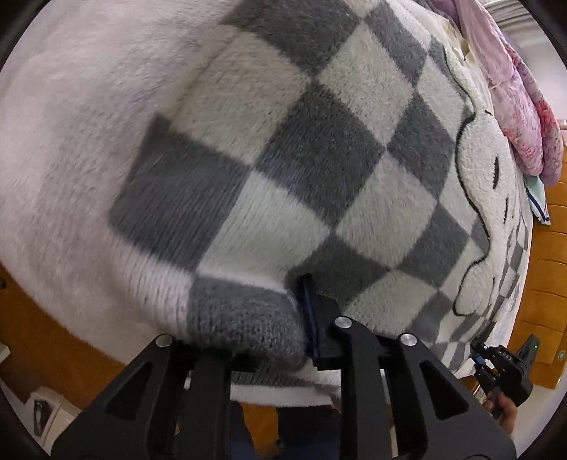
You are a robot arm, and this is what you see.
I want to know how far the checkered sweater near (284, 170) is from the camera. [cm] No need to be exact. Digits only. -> 9
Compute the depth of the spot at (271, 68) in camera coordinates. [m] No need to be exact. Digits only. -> 0.08
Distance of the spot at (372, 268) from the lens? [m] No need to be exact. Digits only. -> 0.12
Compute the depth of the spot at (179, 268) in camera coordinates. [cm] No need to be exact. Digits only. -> 8
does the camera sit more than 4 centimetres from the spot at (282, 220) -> yes
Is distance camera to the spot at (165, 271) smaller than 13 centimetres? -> yes
